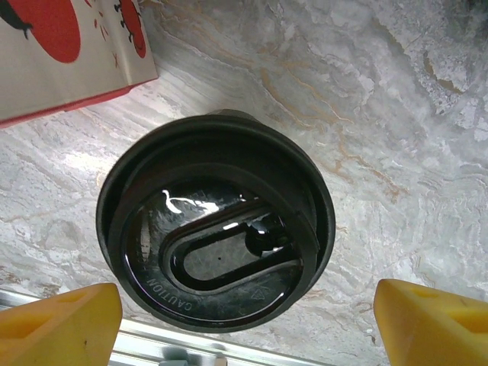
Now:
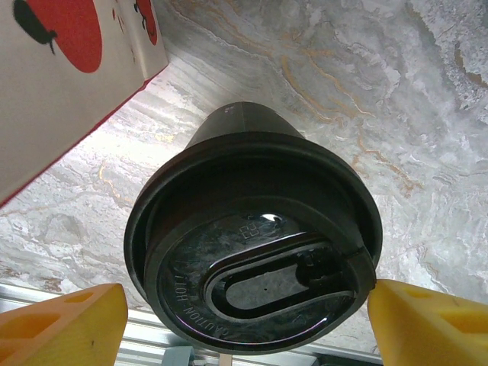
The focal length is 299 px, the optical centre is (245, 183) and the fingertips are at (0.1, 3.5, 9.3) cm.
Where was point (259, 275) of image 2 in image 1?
[212, 243]
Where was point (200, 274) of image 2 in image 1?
[159, 244]
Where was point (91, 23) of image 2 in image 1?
[69, 24]
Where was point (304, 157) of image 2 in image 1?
[251, 134]
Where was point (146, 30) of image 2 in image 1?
[132, 43]
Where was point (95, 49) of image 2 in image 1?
[72, 46]
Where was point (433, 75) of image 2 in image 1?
[406, 82]
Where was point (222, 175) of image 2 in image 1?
[177, 150]
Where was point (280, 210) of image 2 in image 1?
[223, 177]
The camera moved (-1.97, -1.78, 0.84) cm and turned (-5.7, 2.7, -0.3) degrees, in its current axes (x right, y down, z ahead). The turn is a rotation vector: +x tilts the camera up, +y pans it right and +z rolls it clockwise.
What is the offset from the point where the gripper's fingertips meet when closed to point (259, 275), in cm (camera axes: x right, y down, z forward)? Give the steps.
Same point in image 1: (212, 243)
Lens distortion: small
With the camera's turn undone = (212, 243) rotated by (5.7, -2.7, 0.3) degrees = (198, 213)
Disparity in y = 213 - 275 = -62 px
Pixels from centre = 213 - 183 = 30 px
Depth = (focal length × move down - pixels from centre × move ahead) / disparity = (299 × (-1.78) - 30 × 0.84) / (-62) = (-532.22 - 25.2) / (-62) = -557.42 / (-62) = 9.0 cm
Right of the camera = (x - centre x) × depth / focal length = (259 - 245) × 9.0 / 299 = 0.4 cm
Down from the camera = (y - centre y) × depth / focal length = (275 - 183) × 9.0 / 299 = 2.8 cm
From the fingertips = (right, down, depth) - fingertips = (0.4, 2.8, 9.0) - (0.1, 3.5, 9.3) = (0.3, -0.7, -0.3) cm
Would the fingertips close on that exact spot? yes
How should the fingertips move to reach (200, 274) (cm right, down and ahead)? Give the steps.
Same point in image 1: (159, 244)
Lens distortion: small
With the camera's turn undone = (159, 244) rotated by (5.7, -2.7, 0.3) degrees = (145, 214)
Disparity in y = 214 - 274 = -60 px
Pixels from centre = 214 - 183 = 31 px
Depth = (focal length × move down - pixels from centre × move ahead) / disparity = (299 × (-1.78) - 31 × 0.84) / (-60) = (-532.22 - 26.04) / (-60) = -558.26 / (-60) = 9.3 cm
Right of the camera = (x - centre x) × depth / focal length = (200 - 245) × 9.3 / 299 = -1.4 cm
Down from the camera = (y - centre y) × depth / focal length = (274 - 183) × 9.3 / 299 = 2.8 cm
From the fingertips = (right, down, depth) - fingertips = (-1.4, 2.8, 9.3) - (0.1, 3.5, 9.3) = (-1.5, -0.7, 0.0) cm
Would the fingertips close on that exact spot? yes
